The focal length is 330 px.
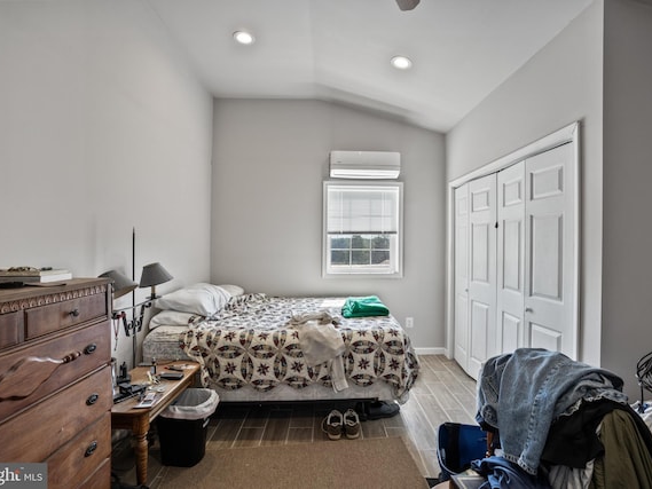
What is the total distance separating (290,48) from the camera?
10.4 feet

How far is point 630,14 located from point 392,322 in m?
2.49

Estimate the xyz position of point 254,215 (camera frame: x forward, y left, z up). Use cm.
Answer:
(418, 89, 36)

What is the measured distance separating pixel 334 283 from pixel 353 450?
85.6 inches

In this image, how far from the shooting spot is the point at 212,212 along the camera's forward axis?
13.6 feet

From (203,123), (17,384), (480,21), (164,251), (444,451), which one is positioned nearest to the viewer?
(17,384)

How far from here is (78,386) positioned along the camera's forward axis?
1.30 meters

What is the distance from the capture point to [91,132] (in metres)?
1.99

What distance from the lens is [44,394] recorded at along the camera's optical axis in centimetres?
114

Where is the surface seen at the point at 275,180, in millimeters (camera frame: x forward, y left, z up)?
(4183, 635, 817)

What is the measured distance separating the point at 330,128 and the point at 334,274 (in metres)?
1.86

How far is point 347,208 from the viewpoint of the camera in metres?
4.27

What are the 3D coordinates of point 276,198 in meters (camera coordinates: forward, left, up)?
(4.18, 0.62, 0.58)

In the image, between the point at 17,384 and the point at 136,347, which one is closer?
the point at 17,384

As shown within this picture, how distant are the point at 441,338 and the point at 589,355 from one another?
7.98 feet

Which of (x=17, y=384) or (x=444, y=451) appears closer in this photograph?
(x=17, y=384)

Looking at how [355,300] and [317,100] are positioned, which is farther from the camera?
[317,100]

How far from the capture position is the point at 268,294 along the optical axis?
4.17m

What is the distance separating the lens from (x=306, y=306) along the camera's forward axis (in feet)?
11.6

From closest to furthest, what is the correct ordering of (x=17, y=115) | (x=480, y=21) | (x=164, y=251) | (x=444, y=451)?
(x=17, y=115)
(x=444, y=451)
(x=480, y=21)
(x=164, y=251)

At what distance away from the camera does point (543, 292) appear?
2.30 meters

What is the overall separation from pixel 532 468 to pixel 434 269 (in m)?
3.24

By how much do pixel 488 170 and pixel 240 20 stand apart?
2577 mm
